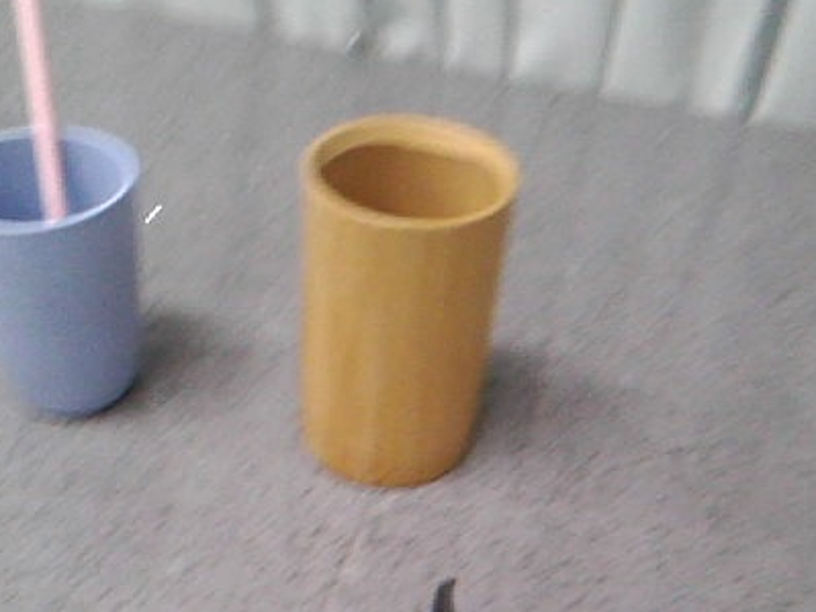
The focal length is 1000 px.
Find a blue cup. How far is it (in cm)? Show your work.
Pixel: (50, 285)
Opposite edges: (31, 136), (31, 406)
Size in pixels = 406 - 136 = 270 px
Physical size ~ 11.6 cm
Depth = focal length * physical size / size in pixels = 1000 * 11.6 / 270 = 43.0 cm
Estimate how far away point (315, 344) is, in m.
0.403
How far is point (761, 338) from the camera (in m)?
0.535
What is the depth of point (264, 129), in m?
0.678
